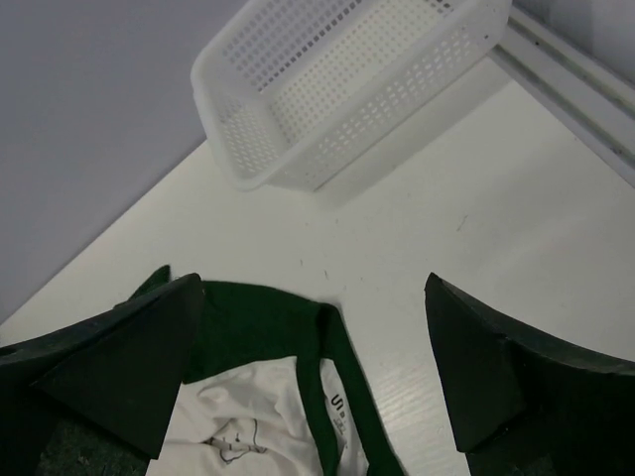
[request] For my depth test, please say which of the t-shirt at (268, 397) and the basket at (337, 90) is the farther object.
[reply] basket
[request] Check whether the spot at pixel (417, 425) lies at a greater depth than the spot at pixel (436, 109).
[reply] no
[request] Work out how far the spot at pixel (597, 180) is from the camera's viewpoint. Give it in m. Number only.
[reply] 0.321
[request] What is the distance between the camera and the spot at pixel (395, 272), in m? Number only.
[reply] 0.385
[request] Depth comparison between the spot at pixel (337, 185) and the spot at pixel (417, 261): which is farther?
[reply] spot at pixel (337, 185)
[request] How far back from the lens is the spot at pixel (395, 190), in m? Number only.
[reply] 0.415
